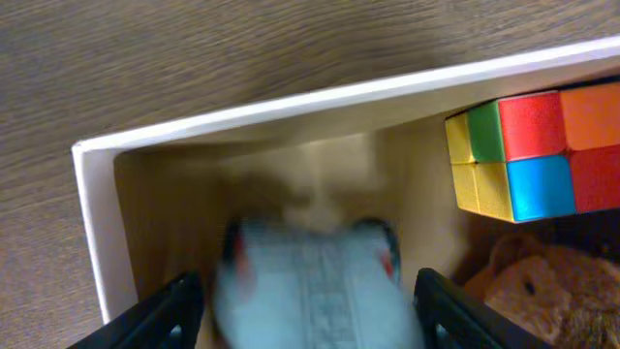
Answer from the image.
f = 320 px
Pulling the brown plush toy to centre it in the picture: is the trailing edge its left or right side?
right
If the brown plush toy had to be moved to sit on the centre marker, should it go right or left?
left
Is the multicoloured cube @ (535, 142) inside a full-height crop that spans from the image's left edge to the gripper?
no
Is a small rightward camera yaw a good way to centre the multicoloured cube @ (535, 142)?
yes
